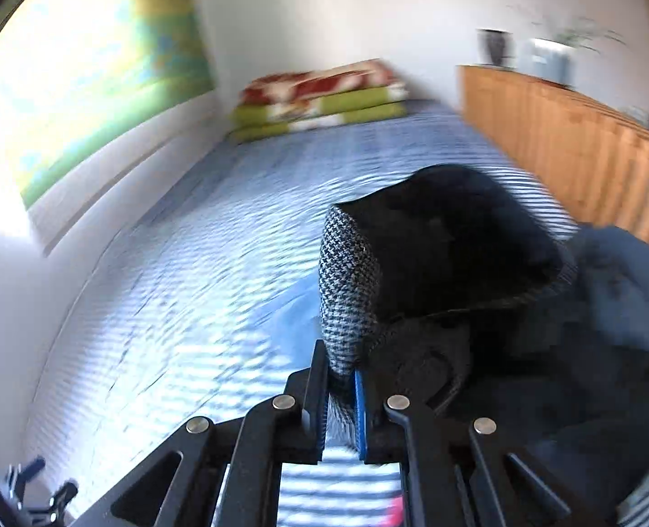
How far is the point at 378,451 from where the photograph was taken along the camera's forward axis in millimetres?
59

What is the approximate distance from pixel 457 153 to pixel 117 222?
115.3 cm

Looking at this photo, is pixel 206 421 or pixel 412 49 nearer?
pixel 206 421

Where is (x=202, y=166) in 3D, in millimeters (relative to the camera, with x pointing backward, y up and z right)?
(-1233, 480, -609)

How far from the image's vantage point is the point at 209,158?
1301 millimetres

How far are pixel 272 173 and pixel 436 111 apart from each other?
89.8cm

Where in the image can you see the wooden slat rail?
(589, 142)

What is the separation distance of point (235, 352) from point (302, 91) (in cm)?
126.8

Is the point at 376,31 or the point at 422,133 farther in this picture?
the point at 376,31

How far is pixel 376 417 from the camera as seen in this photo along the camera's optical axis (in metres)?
0.071

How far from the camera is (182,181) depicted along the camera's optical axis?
1146mm

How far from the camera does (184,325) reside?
487 millimetres

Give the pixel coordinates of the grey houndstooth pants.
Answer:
(348, 287)

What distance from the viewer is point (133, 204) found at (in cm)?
85.2

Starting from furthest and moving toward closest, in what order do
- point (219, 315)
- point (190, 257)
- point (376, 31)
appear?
point (376, 31) → point (190, 257) → point (219, 315)

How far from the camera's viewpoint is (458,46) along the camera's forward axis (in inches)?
47.40

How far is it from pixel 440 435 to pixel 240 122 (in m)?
1.587

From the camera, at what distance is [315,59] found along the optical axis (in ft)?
4.713

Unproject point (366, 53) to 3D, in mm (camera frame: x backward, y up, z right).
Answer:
(-1373, 1322, 240)
